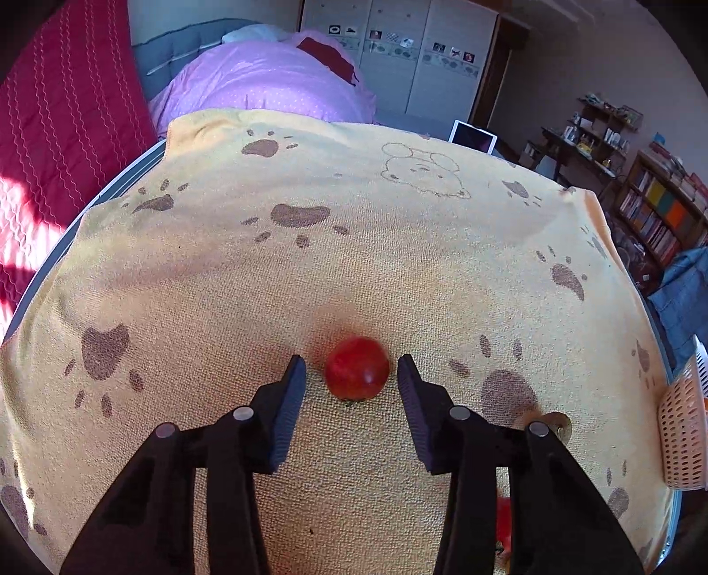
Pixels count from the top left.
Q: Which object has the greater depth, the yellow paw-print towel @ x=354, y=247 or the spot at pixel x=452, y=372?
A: The yellow paw-print towel @ x=354, y=247.
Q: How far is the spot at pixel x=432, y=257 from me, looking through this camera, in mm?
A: 178 mm.
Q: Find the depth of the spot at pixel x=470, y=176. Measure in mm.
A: 287 mm.
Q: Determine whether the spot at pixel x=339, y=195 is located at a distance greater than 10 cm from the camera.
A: Yes.
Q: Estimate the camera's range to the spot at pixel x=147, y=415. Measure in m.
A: 0.096 m.
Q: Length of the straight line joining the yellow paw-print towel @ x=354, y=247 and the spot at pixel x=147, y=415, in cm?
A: 15.3 cm.
